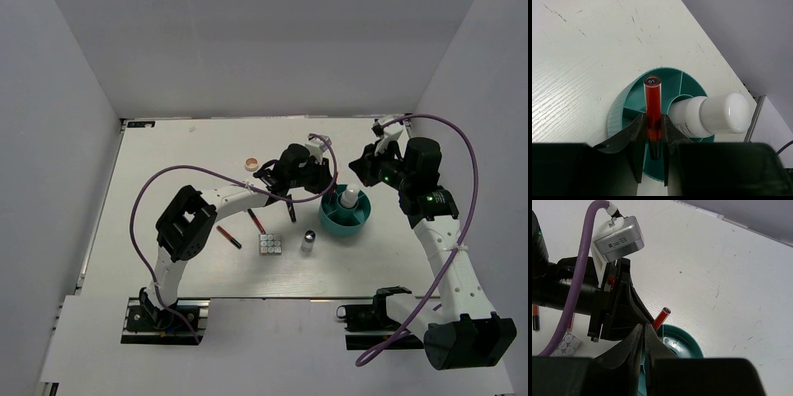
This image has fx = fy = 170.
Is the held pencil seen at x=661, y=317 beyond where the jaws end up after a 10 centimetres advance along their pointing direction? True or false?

false

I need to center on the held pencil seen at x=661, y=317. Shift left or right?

right

